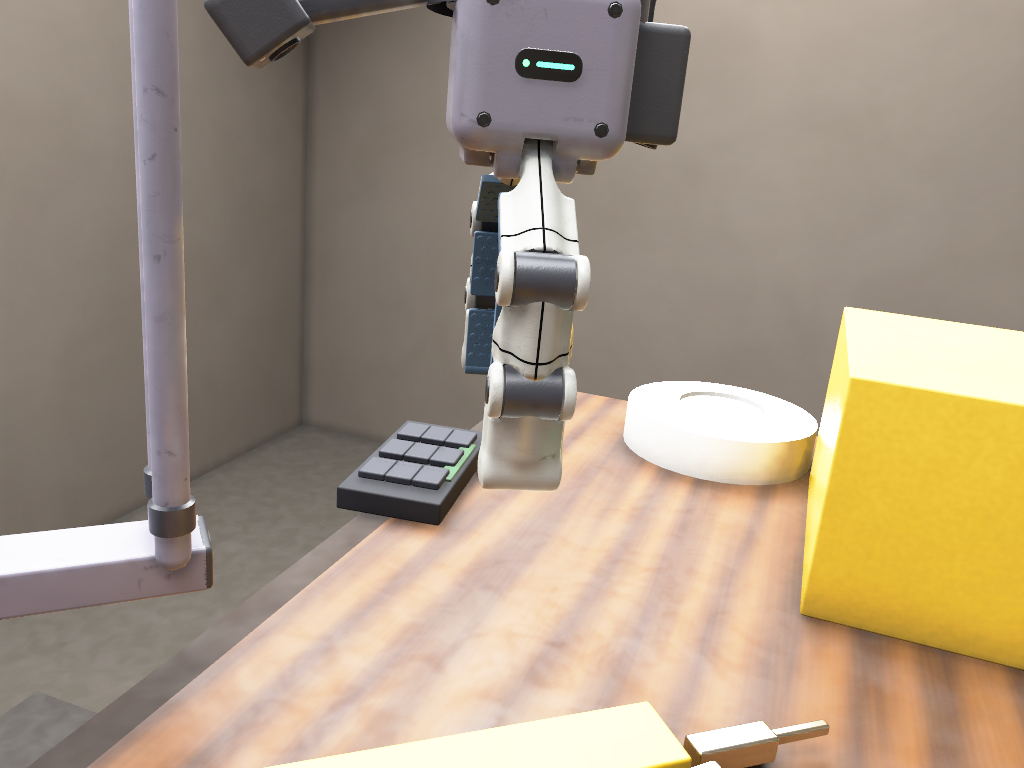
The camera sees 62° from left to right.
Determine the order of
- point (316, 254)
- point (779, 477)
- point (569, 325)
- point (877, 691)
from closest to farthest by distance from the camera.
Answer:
point (569, 325), point (877, 691), point (779, 477), point (316, 254)

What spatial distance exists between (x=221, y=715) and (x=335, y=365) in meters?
2.581

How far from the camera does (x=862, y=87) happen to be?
2215 mm

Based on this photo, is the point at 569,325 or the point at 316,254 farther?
the point at 316,254

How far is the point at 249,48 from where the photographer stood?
0.825 ft

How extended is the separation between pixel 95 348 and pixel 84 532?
1.855 metres

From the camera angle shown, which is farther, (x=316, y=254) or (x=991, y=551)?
(x=316, y=254)

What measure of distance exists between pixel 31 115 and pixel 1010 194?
2332 mm

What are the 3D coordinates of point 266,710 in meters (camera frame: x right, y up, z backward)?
(-0.135, -0.179, -0.466)

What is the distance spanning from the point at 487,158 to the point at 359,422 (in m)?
2.807

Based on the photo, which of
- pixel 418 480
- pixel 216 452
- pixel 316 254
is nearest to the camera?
pixel 418 480

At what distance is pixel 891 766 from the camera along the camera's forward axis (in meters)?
0.466

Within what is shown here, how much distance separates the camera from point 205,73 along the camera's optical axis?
7.572 feet

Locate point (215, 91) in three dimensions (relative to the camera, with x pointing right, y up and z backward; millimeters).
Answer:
(-824, 812, -2357)

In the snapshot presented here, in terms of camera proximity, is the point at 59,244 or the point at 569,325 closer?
the point at 569,325

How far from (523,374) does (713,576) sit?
473mm

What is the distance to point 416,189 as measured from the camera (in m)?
2.716

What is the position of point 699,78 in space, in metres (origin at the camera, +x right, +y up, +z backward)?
(0.518, 0.844, -2.345)

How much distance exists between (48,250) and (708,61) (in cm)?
174.2

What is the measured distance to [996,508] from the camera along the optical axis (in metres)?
0.546

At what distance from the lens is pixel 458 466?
0.758 meters

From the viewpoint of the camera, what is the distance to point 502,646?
0.542 metres

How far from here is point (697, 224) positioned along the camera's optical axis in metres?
2.444
